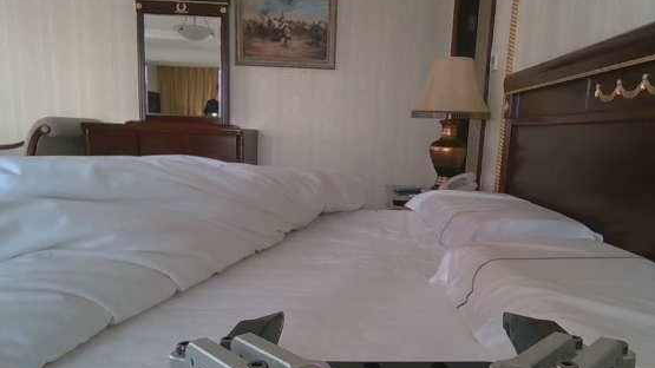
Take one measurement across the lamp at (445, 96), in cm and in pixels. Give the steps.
Physical size ~ 57.4 cm
Edge pixels: (434, 61), (465, 160)
Size in the image = sqrt((465 - 434)**2 + (160 - 61)**2) = 104 px
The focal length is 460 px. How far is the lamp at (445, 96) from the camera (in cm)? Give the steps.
Depth = focal length * physical size / size in the image = 460 * 57.4 / 104 = 253.9 cm
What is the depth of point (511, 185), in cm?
204.8
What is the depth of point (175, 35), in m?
3.606
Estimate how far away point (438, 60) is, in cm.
254.1
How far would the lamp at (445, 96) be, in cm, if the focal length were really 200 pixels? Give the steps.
Depth = focal length * physical size / size in the image = 200 * 57.4 / 104 = 110.4 cm
